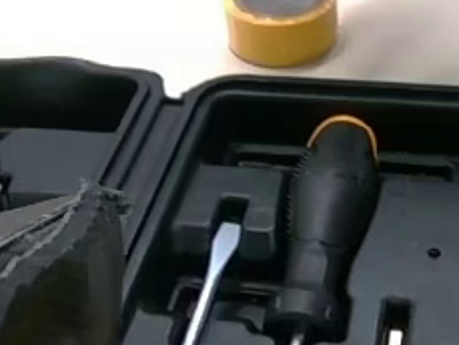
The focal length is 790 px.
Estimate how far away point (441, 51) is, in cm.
30.9
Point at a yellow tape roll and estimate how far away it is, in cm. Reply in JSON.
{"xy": [285, 21], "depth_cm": 29.7}
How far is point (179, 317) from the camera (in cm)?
19.8
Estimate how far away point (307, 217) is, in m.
0.215
